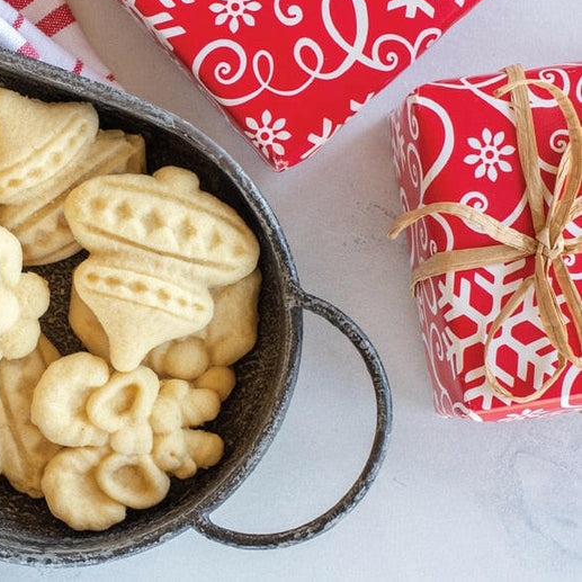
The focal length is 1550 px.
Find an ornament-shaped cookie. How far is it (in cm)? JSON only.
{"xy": [153, 257], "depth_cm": 38.9}
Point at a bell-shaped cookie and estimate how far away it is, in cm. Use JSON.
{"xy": [51, 202], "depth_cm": 40.1}
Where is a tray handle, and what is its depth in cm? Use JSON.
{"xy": [370, 460], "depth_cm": 38.1}
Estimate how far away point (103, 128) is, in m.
0.408
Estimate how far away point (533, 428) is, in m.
0.446
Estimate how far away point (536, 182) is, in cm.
39.1
